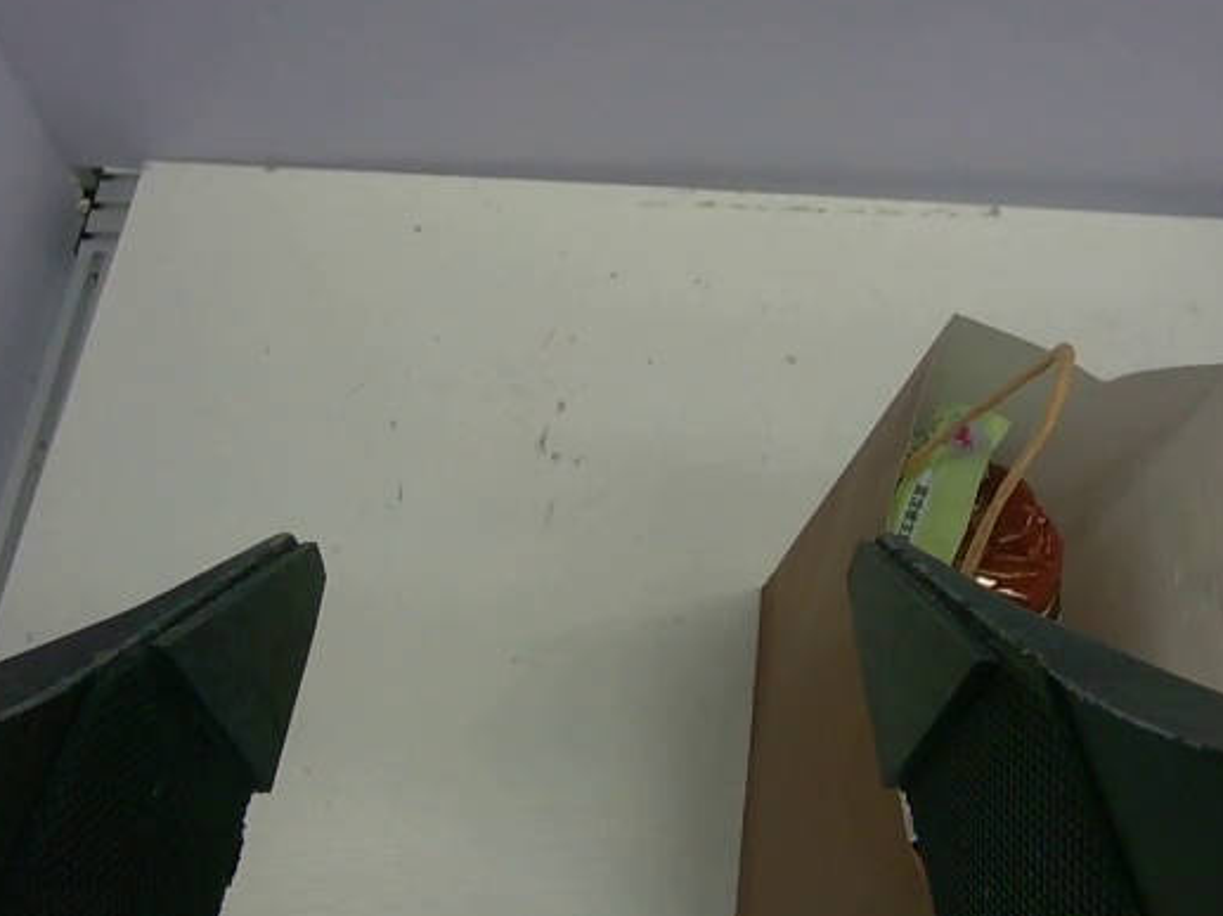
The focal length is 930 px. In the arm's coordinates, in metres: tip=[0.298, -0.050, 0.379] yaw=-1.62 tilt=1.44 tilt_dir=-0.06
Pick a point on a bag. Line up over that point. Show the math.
Bag: pixel (1155, 481)
Where the gripper would land: (537, 914)
Offset right in the picture ~ 0.224 m
Offset up in the picture ~ 0.120 m
Picture right, in the arm's axes = (cos(yaw), sin(yaw)) = (cos(-1.62), sin(-1.62)) = (-0.049, -0.999)
Picture up, in the arm's axes = (-sin(yaw), cos(yaw)) = (0.999, -0.049)
Move = offset right * picture right + offset up * picture up = 0.224 * (-0.049, -0.999) + 0.120 * (0.999, -0.049) = (0.109, -0.230) m
Goal = tip + move = (0.298, -0.050) + (0.109, -0.230) = (0.407, -0.280) m
Distance to move = sqrt(0.109**2 + (-0.230)**2) = 0.255 m
Lined up before the move (within 0.02 m)? 0.255 >= 0.02, so no
